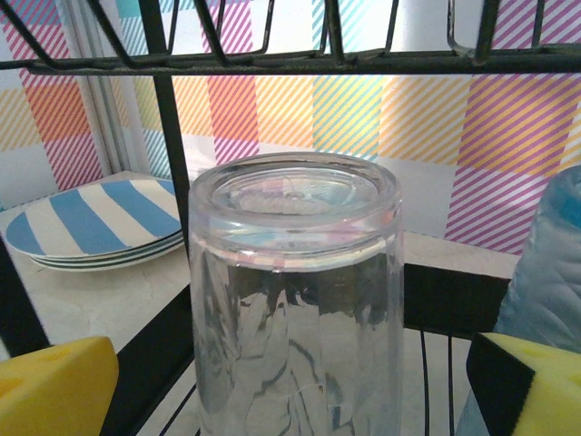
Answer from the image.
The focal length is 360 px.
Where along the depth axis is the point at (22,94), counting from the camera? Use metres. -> 0.556 metres
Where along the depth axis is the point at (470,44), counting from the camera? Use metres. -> 0.333 metres
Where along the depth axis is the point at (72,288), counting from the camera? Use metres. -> 0.341 metres
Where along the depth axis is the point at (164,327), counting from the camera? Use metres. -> 0.196 metres
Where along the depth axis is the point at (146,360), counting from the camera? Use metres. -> 0.182 metres
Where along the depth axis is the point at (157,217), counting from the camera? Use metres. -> 0.404 metres
